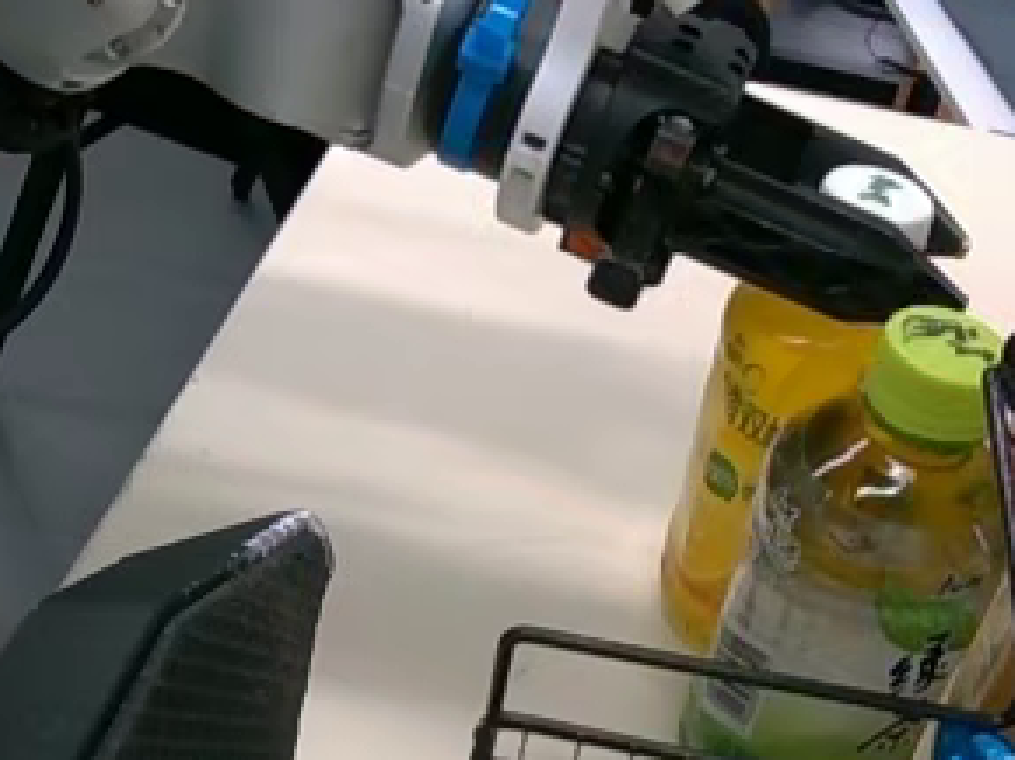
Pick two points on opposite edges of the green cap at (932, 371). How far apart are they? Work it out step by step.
Physical size ≈ 2.9 cm
Edge pixels: (918, 440), (945, 310)
Size in pixels = √((945 - 918)² + (440 - 310)²) = 133 px
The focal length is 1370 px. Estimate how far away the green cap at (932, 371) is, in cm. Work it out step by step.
Distance from the camera = focal length × physical size / size in pixels = 1370 × 2.9 / 133 = 29.9 cm
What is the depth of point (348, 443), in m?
0.456
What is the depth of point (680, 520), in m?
0.403
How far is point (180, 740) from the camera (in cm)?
7.3
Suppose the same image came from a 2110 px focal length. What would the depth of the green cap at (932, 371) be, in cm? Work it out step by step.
Distance from the camera = focal length × physical size / size in pixels = 2110 × 2.9 / 133 = 46.0 cm
